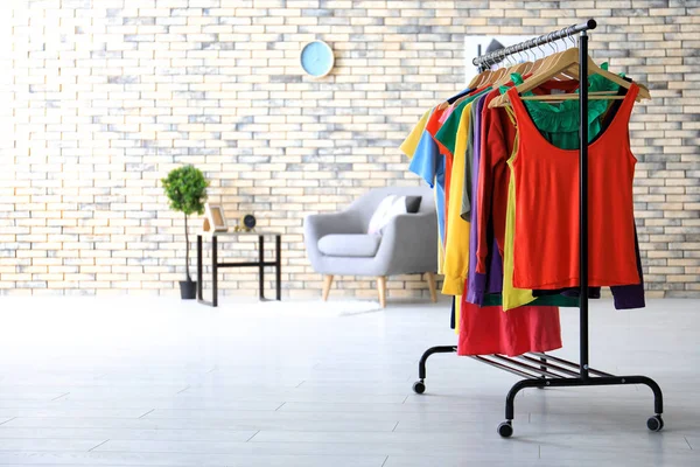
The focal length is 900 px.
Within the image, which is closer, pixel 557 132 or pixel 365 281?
pixel 557 132

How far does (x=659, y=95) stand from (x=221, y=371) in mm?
4606

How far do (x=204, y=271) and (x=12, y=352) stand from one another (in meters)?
2.97

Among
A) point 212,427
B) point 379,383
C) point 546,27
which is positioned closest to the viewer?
point 212,427

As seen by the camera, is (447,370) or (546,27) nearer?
(447,370)

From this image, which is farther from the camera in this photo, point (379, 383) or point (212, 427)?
point (379, 383)

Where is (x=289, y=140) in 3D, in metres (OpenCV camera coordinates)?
(-0.46, -0.72, 6.96)

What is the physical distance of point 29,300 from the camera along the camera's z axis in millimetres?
6656

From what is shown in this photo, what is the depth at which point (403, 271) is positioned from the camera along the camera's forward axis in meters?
6.14

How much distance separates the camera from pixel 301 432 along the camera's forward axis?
2523mm

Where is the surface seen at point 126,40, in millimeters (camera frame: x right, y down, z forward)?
(-1732, -1497, 6973)

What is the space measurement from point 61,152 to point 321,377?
4.36 metres

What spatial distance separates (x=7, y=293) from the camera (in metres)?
7.04

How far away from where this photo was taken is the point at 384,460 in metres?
2.21

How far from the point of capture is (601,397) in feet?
9.72

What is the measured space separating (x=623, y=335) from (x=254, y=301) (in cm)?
282

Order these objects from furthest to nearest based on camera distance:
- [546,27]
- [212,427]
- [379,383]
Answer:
[546,27], [379,383], [212,427]

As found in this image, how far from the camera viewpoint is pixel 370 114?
22.8ft

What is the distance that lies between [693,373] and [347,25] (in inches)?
168

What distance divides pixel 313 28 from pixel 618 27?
2.33 metres

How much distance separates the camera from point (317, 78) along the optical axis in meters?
6.93

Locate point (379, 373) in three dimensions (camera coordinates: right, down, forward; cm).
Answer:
(12, 55, 352)

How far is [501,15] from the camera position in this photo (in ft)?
22.5
